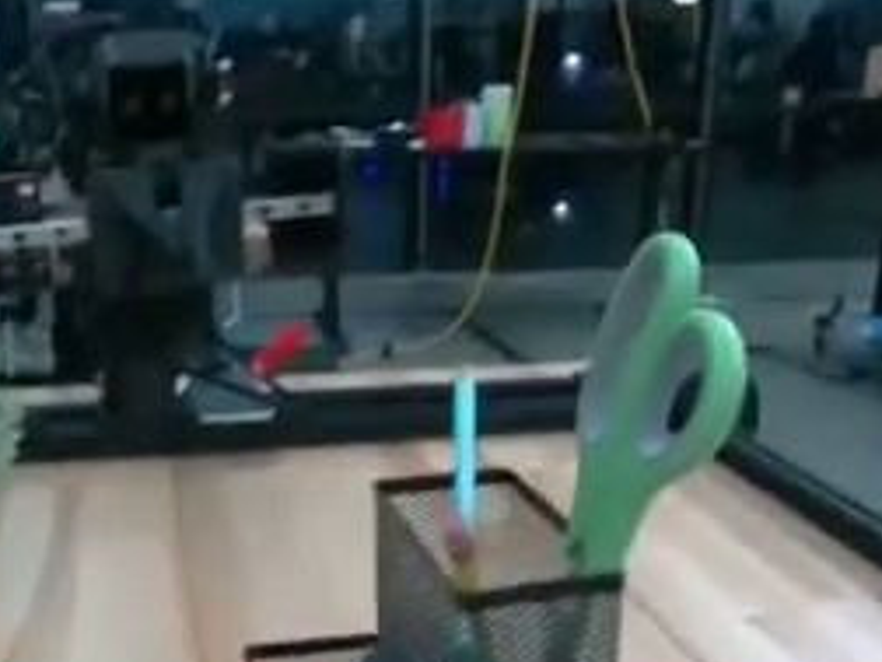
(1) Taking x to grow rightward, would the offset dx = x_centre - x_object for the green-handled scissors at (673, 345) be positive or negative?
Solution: negative
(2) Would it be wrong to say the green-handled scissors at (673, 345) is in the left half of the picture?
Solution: yes
